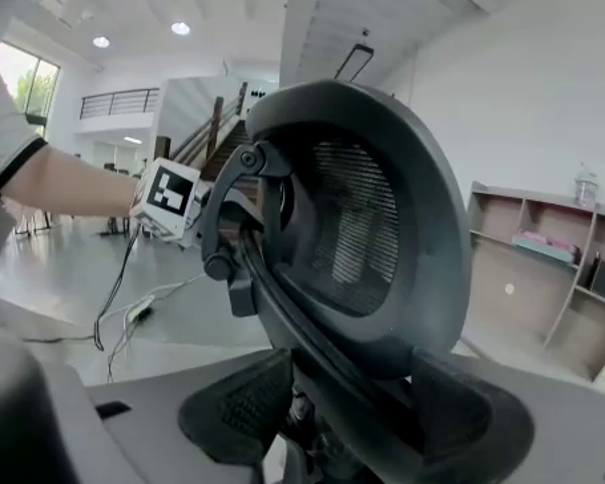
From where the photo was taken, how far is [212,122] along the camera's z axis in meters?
3.718

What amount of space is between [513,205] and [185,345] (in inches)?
69.19

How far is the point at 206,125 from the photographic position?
351.7cm

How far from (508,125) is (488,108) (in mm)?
201

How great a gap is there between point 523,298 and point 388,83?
8.338 ft

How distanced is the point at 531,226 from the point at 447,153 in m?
0.789

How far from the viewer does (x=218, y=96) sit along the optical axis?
3674mm

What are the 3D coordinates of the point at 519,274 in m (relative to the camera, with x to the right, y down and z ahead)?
(0.966, 0.141, 0.574)

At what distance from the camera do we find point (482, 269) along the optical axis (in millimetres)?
795

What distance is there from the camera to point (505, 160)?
666mm

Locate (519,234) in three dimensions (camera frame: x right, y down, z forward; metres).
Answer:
(0.877, -0.044, 0.530)

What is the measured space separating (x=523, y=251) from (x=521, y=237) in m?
0.122

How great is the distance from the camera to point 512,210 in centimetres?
61.6

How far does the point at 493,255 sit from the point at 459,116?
968 millimetres

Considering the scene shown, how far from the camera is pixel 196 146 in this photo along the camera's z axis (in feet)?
10.559

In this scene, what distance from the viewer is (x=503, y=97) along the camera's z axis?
0.623m

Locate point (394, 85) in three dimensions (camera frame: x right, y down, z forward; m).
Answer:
(0.931, -1.779, 1.772)

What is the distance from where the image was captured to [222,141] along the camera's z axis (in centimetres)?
439.8
